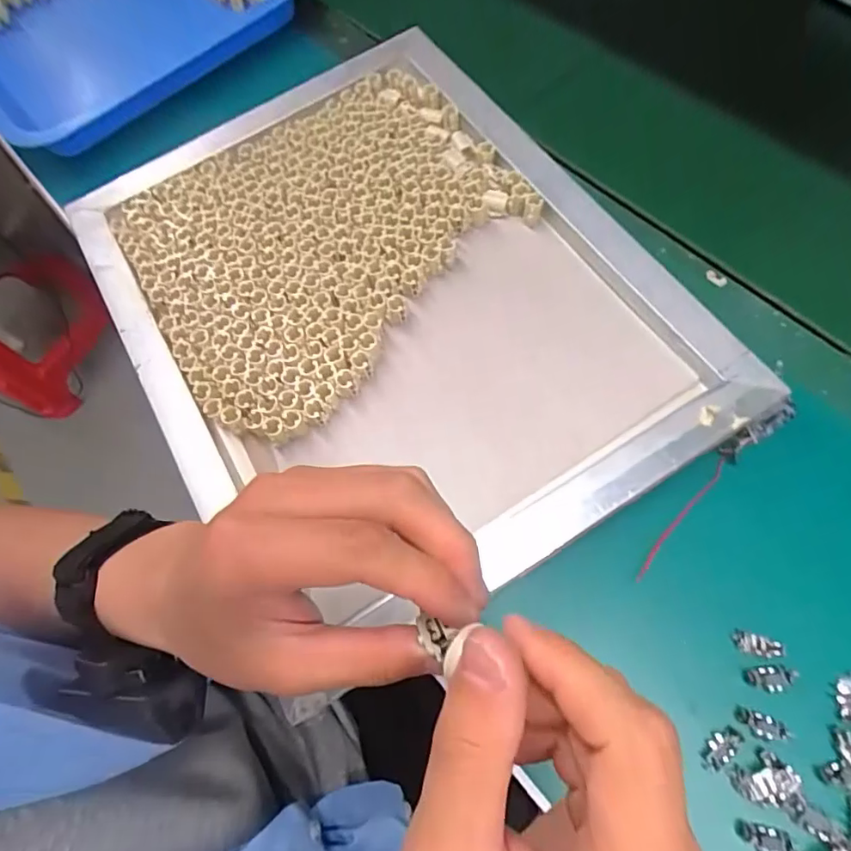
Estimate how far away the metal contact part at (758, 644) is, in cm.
29.8
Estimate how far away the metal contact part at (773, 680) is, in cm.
29.4
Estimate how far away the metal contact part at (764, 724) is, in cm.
28.6
